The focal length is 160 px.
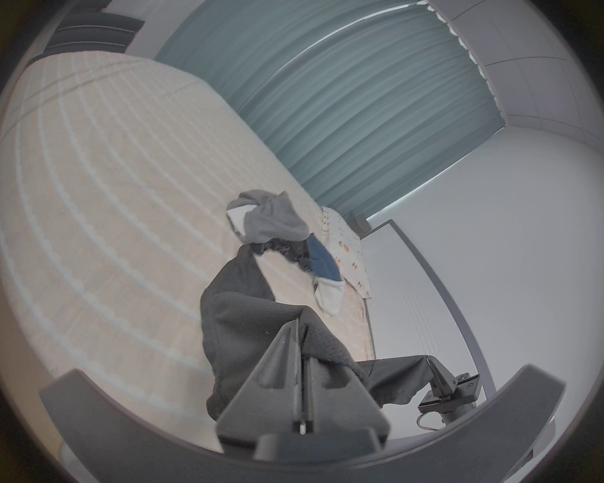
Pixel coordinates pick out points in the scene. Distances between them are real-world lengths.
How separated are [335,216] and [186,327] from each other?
1137 mm

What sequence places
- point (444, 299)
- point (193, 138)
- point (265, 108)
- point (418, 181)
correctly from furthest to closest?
point (418, 181) → point (265, 108) → point (444, 299) → point (193, 138)

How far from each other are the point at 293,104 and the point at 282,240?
4.611 ft

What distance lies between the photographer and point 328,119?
124.0cm

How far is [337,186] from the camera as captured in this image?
1564mm

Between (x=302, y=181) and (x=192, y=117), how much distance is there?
1160 mm

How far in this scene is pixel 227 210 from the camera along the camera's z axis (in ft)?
1.381

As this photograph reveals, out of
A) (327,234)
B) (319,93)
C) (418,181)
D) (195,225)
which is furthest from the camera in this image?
(418,181)

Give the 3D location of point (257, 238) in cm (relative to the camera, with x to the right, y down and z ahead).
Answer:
(-11.2, -0.8, 40.9)

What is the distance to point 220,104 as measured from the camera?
85.8 centimetres

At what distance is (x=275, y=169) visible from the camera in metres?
0.998

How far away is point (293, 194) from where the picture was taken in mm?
993

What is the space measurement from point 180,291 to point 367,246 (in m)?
1.289

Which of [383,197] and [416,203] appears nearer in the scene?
[416,203]

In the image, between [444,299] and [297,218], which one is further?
[444,299]

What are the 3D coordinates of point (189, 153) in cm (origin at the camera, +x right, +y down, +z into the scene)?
(-34.9, -27.3, 40.9)

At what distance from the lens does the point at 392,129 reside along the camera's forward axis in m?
1.196

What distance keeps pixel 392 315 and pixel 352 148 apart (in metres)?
1.391

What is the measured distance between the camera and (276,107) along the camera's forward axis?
1222 millimetres

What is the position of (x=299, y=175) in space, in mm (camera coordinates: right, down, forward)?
(-23, -649, 1542)

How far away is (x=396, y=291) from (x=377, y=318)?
0.590 ft

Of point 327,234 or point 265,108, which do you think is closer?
point 327,234

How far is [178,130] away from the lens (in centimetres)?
40.5
